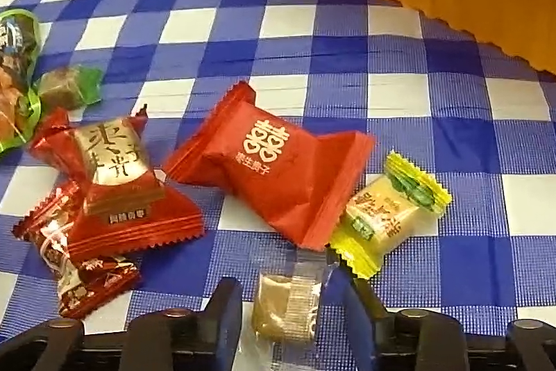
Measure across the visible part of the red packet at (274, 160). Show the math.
Actual size ≈ 6.3 cm
Opposite edges: (202, 123), (348, 198)
Size in pixels = √((348 − 202)² + (198 − 123)²) = 164 px
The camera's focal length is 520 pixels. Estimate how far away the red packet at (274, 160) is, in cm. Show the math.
Distance = focal length × actual size ÷ size in pixels = 520 × 6.3 ÷ 164 = 20.0 cm
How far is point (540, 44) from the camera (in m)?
0.212
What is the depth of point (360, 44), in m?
0.249
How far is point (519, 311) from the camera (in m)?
0.162
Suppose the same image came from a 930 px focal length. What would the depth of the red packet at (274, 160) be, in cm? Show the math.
Distance = focal length × actual size ÷ size in pixels = 930 × 6.3 ÷ 164 = 35.7 cm
